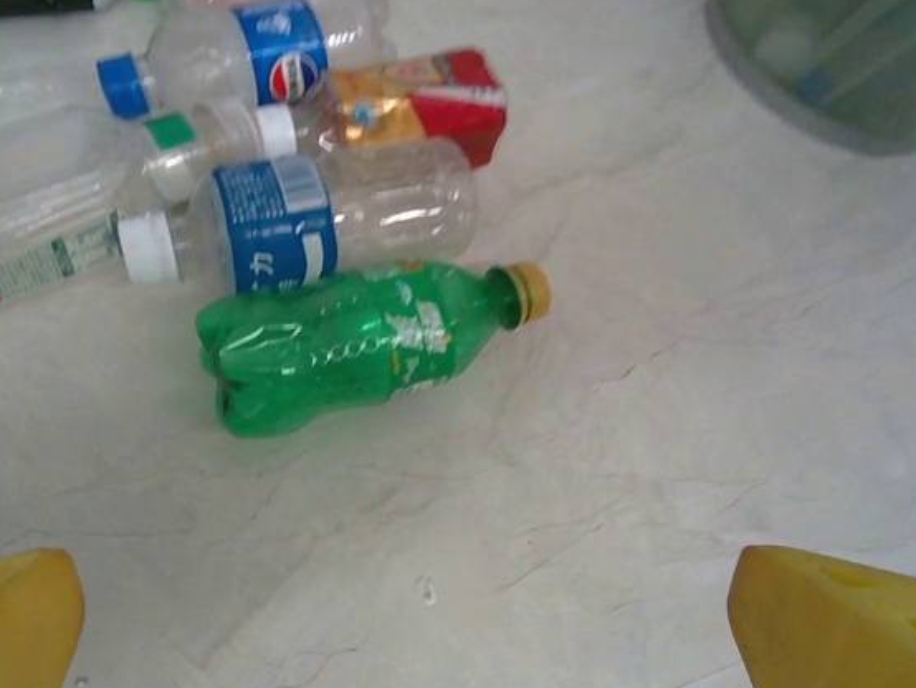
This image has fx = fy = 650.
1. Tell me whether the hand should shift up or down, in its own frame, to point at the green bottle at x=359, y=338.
Down.
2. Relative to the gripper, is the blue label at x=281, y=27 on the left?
Yes
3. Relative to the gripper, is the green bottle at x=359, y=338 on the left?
Yes
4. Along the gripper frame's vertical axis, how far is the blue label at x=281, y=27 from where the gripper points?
Up 2.8in.
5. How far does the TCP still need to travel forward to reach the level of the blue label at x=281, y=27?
About 11.8in.
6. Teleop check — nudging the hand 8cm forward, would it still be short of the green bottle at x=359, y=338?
Yes
